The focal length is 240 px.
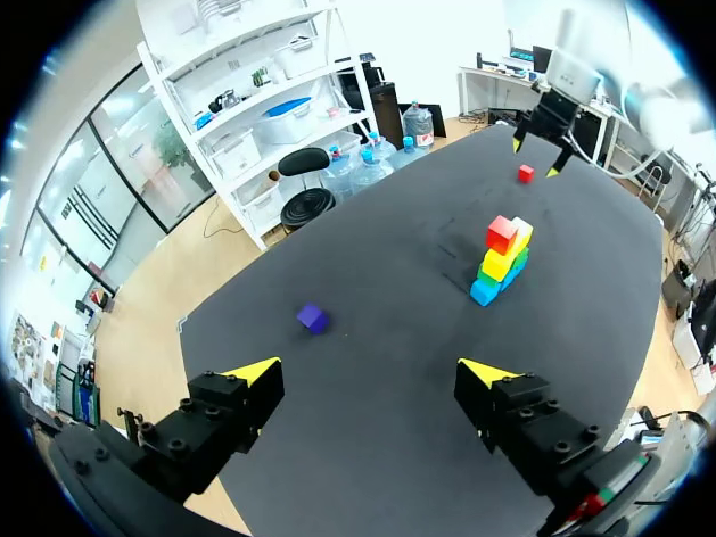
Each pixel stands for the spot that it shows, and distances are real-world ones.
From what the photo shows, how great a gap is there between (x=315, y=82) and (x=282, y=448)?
2.09 m

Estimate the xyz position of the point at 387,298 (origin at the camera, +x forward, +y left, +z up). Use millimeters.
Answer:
(355, -44, -45)

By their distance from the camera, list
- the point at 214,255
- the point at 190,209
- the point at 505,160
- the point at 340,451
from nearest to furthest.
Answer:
the point at 340,451 → the point at 505,160 → the point at 214,255 → the point at 190,209

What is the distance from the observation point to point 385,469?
0.693ft

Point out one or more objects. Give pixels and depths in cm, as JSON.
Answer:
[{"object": "purple cube", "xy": [311, 319], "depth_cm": 33.2}]

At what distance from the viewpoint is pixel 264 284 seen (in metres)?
0.43

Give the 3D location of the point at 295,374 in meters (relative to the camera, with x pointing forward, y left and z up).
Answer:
(0.315, 0.092, -0.153)

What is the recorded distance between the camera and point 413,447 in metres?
0.22

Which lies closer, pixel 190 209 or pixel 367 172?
pixel 367 172

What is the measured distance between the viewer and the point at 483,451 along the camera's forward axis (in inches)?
7.59

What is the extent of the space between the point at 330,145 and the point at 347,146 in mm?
150

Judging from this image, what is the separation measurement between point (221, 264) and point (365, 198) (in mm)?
1623

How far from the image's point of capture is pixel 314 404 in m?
0.28

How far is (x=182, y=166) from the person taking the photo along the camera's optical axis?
7.274 ft

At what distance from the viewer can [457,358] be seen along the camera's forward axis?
0.903 feet

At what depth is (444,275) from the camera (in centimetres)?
35.3

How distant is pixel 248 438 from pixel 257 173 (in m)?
1.50

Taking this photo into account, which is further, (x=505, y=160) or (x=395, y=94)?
(x=395, y=94)
